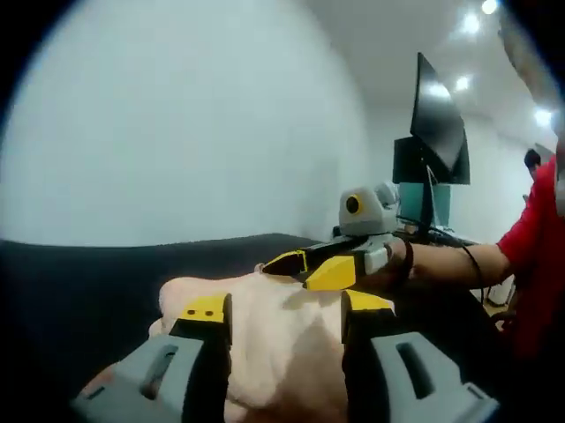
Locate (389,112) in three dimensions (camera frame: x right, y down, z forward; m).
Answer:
(1.255, -1.224, 1.789)

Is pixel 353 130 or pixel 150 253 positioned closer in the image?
pixel 150 253

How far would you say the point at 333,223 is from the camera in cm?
126.8

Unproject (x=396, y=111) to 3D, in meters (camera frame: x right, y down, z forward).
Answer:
(1.334, -1.229, 1.737)

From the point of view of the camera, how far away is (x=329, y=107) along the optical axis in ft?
3.407

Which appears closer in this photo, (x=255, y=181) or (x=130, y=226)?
(x=130, y=226)

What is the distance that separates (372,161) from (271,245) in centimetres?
199.0

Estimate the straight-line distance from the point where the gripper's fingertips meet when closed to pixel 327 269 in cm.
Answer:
4.0

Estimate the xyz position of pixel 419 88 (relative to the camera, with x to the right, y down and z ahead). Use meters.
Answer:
(0.446, -0.417, 0.400)

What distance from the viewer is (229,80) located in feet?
1.497

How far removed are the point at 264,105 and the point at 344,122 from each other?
90.0 centimetres

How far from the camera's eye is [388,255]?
181 millimetres

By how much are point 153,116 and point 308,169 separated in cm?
73.3

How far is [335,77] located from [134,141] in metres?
1.384

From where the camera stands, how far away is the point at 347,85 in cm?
129.4

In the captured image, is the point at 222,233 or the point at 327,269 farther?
the point at 222,233

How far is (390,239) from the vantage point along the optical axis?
0.650 feet

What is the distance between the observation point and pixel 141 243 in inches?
13.26

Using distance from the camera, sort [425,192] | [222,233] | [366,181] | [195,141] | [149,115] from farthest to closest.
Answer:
1. [366,181]
2. [425,192]
3. [222,233]
4. [195,141]
5. [149,115]

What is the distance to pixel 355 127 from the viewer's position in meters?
1.487

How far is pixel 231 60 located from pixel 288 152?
0.443m

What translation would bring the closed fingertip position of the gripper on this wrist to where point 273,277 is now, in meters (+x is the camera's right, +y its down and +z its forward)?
(-0.013, 0.021, 0.073)

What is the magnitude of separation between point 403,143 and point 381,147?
1065 mm

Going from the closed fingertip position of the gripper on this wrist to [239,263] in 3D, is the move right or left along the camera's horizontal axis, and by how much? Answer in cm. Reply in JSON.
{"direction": "left", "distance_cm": 9.3}

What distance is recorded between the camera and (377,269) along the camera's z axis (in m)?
0.163

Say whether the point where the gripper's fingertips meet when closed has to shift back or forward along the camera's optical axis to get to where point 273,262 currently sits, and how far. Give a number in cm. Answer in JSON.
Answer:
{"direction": "forward", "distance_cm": 8.2}

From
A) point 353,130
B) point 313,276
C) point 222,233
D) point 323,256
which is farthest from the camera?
point 353,130
